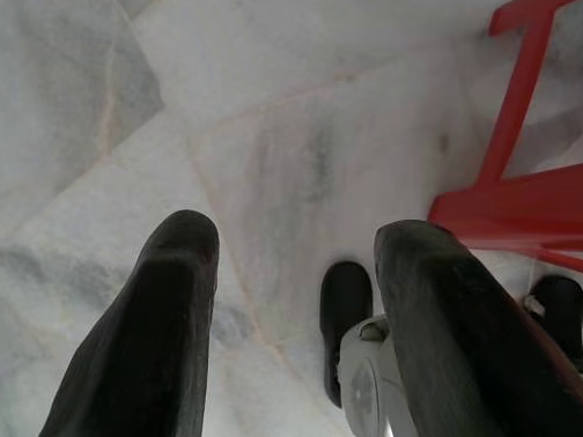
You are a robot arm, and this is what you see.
Of the spot at (177, 275) and the spot at (82, 7), which lies nearer to the camera?
the spot at (177, 275)
Find the real distance, not the image one, between the spot at (487, 37) and the spot at (41, 326).
29.8 inches
What distance is the spot at (24, 256) from the camera at?
25.7 inches
How far does the spot at (82, 7) sit from the spot at (24, 256)?
14.4 inches
Work out how far the spot at (177, 275) is from the spot at (56, 50).
27.5 inches
Need depth of the spot at (487, 37) from the camera.
26.2 inches
Estimate how far from the lens the spot at (56, 50) is.
25.3 inches
Range to the spot at (41, 326)?
25.9 inches
